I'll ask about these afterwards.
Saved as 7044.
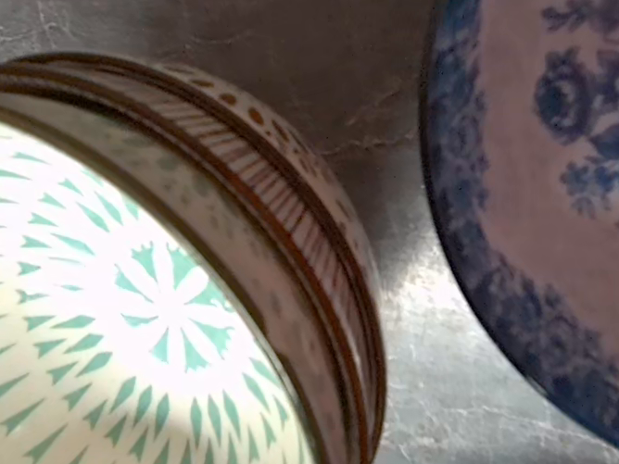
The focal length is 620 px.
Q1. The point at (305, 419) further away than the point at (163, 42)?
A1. No.

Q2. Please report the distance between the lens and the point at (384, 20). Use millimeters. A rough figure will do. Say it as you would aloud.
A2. One hundred forty-nine millimetres.

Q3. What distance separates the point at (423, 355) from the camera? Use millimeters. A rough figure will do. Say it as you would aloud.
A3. One hundred eighty-one millimetres.

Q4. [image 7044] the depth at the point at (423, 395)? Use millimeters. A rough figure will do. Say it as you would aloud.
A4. One hundred eighty-six millimetres.

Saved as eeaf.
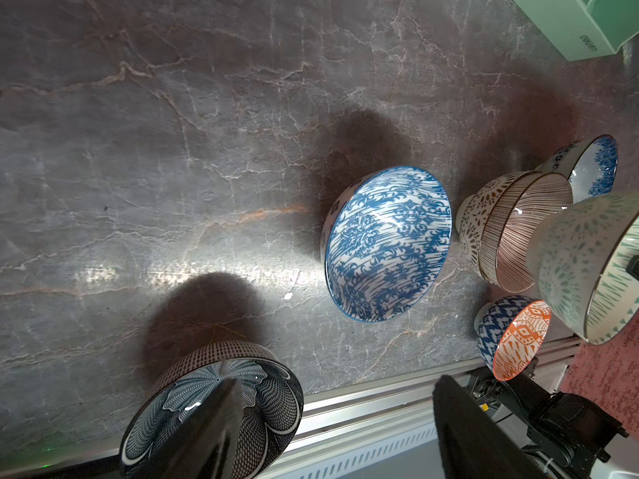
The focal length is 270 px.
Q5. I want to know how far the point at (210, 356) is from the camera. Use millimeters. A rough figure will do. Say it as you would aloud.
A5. One hundred seventy-two millimetres.

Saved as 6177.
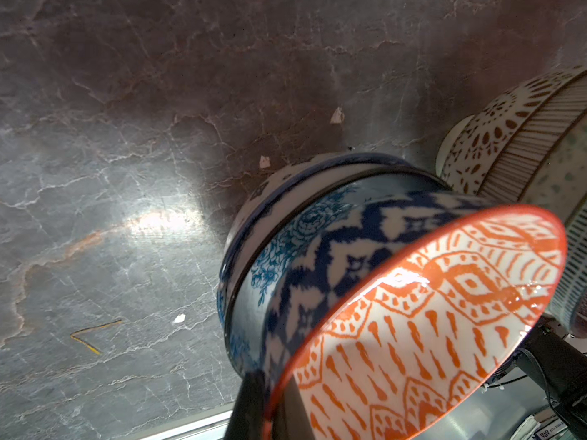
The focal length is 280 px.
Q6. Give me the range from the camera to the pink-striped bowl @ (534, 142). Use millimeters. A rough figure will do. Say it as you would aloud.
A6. One hundred thirty-one millimetres.

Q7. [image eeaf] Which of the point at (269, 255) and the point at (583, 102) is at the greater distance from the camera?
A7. The point at (583, 102).

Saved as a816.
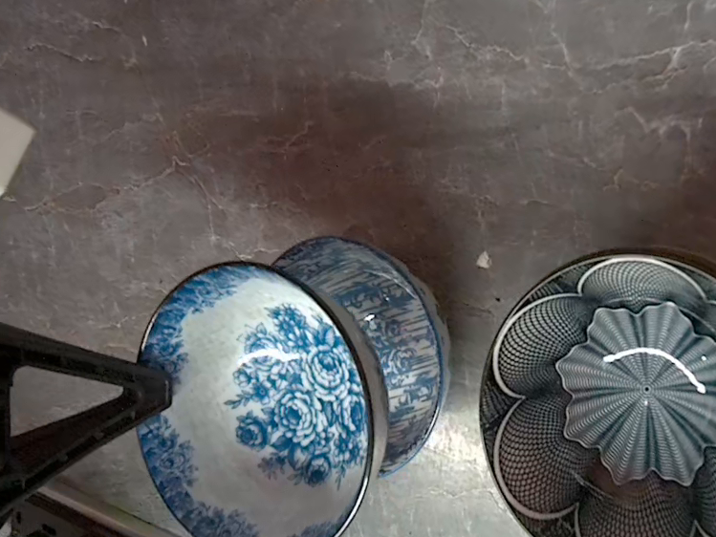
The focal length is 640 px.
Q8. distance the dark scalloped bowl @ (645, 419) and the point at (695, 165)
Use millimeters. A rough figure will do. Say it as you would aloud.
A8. One hundred eighteen millimetres.

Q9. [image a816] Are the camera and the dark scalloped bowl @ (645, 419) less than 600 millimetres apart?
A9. Yes.

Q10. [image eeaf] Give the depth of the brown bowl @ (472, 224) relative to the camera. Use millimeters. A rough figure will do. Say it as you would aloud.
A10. Two hundred fifty millimetres.

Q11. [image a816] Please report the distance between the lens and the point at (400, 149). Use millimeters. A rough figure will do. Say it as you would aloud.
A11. Three hundred seventy-two millimetres.

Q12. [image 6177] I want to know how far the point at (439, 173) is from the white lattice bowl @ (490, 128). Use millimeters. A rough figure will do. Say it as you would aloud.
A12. Forty-three millimetres.

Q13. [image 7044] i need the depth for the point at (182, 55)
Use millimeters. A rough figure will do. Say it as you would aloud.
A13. One hundred sixty-nine millimetres.

